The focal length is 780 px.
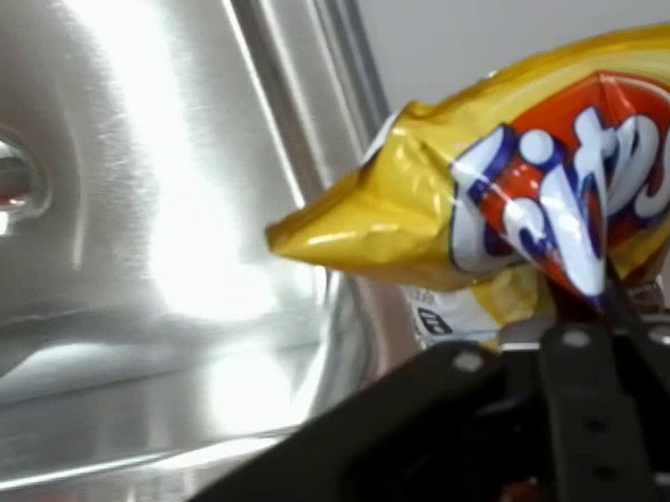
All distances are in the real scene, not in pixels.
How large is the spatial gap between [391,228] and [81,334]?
0.986 feet

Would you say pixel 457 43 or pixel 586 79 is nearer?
pixel 586 79

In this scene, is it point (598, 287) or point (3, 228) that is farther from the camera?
point (3, 228)

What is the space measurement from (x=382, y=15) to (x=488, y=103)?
0.551 feet

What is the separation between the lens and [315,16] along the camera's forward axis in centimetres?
30.8

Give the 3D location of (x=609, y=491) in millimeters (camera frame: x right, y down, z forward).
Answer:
(30, 26, 82)

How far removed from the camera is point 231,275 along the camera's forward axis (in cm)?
38.8

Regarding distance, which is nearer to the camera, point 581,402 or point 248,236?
point 581,402

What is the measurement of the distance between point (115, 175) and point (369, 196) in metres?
0.241

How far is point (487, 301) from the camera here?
0.164 metres

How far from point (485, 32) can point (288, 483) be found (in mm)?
242

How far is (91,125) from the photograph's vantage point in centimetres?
36.7

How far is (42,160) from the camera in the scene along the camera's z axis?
0.379 m

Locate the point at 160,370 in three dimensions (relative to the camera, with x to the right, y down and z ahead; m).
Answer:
(-0.087, 0.060, 0.411)

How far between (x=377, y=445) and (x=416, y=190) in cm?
6.6

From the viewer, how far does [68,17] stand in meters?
0.345

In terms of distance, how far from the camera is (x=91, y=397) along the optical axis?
16.31 inches

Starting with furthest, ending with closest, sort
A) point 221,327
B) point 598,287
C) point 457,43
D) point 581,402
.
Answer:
1. point 221,327
2. point 457,43
3. point 598,287
4. point 581,402

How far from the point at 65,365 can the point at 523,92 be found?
33.8cm

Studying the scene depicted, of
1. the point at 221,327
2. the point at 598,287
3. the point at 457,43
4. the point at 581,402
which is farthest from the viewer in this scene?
the point at 221,327

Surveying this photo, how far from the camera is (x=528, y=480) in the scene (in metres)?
0.125

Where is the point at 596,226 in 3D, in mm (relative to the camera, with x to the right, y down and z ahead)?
(49, -5, 140)

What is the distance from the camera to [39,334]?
0.423 m
